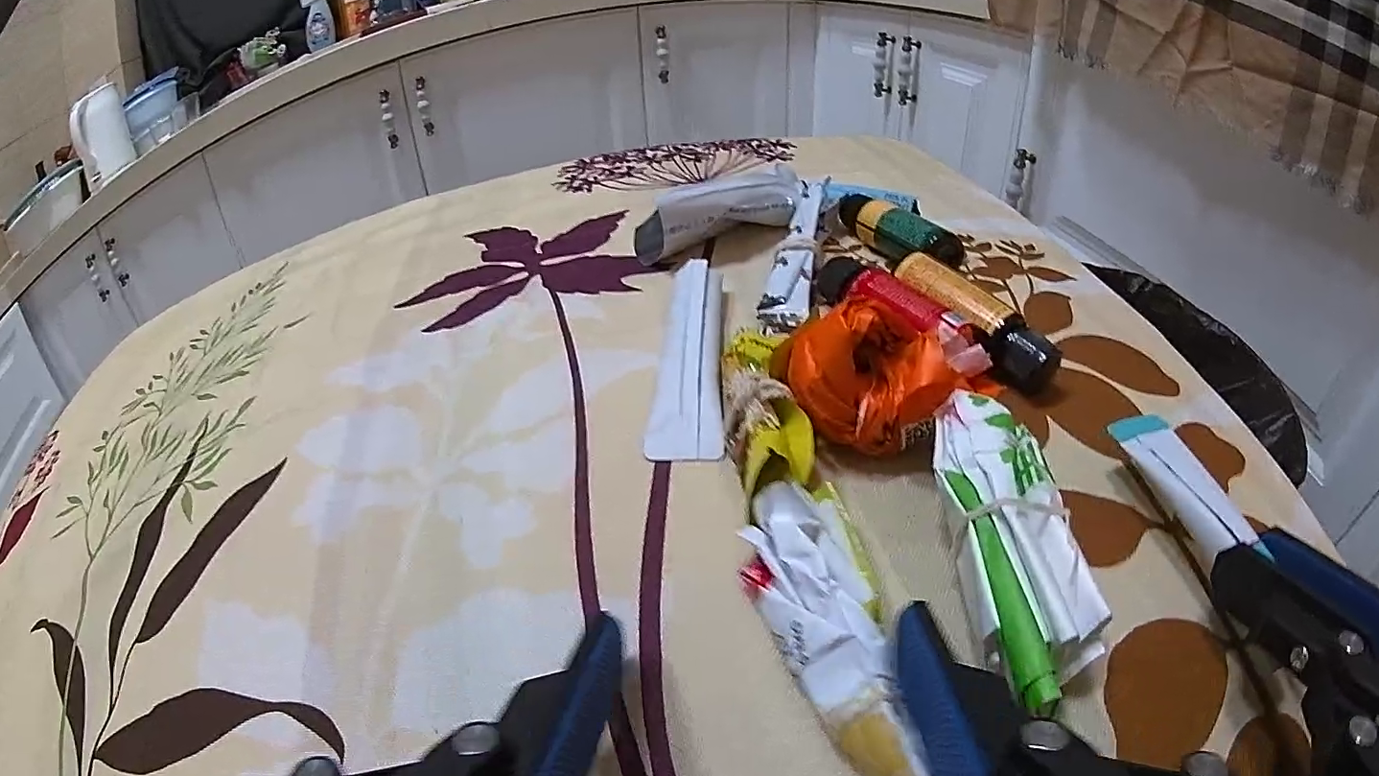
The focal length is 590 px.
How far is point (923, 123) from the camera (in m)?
0.77
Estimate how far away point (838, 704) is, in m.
0.11
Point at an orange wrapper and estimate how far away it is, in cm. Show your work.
Position in the image: (870, 380)
Edges: (821, 316), (918, 438)
Span in the image = √((918 - 821)² + (438 - 316)²) = 156 px
Actual span ≈ 4.3 cm
Distance = focal length · actual span / span in the image = 590 · 4.3 / 156 = 16.3 cm
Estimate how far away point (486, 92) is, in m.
0.80
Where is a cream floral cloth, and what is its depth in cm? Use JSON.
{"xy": [353, 492], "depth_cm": 15.9}
